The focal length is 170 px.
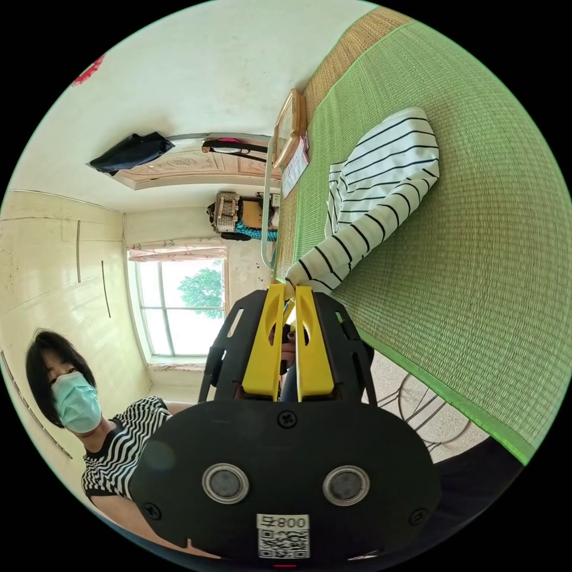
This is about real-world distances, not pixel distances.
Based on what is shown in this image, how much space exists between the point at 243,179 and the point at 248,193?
365 millimetres

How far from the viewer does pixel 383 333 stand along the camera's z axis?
272 mm

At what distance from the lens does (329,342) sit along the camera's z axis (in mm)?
78

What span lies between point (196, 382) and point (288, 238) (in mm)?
4511

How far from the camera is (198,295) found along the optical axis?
334.8cm

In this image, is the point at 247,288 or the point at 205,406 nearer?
the point at 205,406

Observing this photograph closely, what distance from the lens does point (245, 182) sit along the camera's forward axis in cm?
190.0

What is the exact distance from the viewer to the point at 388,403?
2.712 feet

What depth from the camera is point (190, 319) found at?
3.491 meters

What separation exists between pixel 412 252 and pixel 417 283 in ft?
0.168

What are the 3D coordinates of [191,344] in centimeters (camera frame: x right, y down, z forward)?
(-246.3, 135.8, 370.6)

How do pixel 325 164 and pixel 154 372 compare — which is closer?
pixel 325 164

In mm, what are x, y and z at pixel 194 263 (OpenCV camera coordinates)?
(-1934, -557, 3094)

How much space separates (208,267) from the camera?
3192 millimetres

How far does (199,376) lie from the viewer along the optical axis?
3535mm

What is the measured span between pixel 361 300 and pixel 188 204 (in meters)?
3.377

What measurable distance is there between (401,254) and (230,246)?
321.4 centimetres

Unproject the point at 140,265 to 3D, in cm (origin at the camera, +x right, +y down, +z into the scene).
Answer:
(-326.4, -56.2, 281.6)

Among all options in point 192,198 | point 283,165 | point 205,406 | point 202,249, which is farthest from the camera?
point 202,249

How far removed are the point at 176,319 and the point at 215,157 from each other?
3.513 m

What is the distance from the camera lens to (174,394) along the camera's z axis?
10.871 ft

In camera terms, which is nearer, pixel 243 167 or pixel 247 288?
pixel 243 167

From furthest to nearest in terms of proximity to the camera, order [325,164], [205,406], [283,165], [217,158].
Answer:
[217,158]
[283,165]
[325,164]
[205,406]
